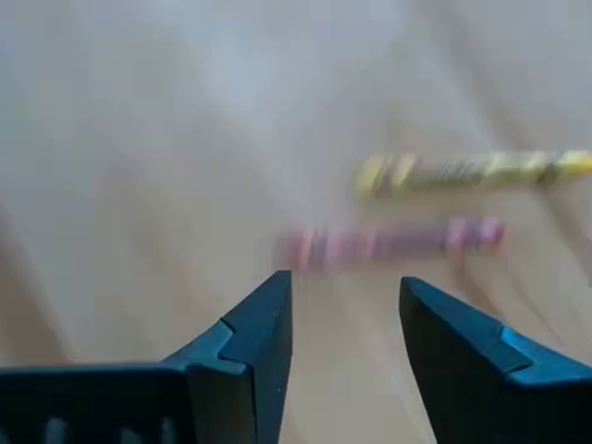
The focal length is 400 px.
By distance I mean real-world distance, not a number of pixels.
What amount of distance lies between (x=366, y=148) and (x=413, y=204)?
1.20 inches

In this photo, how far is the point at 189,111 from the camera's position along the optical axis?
18.7 centimetres

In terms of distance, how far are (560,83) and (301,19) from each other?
10.9cm

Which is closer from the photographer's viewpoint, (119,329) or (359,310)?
(359,310)

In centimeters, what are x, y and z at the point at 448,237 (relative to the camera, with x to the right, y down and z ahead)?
(6.2, 0.6, 16.1)

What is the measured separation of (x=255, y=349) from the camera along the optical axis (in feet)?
0.217

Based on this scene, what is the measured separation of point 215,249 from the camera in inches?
7.27

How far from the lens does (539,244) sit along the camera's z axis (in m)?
0.152

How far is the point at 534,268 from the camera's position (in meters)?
0.153

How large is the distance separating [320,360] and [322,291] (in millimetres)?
30

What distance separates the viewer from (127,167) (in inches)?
7.67

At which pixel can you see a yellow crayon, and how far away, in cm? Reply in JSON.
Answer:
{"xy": [484, 170], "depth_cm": 15.7}

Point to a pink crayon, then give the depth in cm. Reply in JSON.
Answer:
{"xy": [397, 241], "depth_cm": 16.6}

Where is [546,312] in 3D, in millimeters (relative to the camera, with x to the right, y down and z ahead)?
(99, 36, 152)

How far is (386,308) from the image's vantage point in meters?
0.167

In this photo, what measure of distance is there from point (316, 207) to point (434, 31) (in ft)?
0.287

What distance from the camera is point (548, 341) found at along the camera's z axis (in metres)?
0.152

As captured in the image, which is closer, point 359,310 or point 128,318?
point 359,310
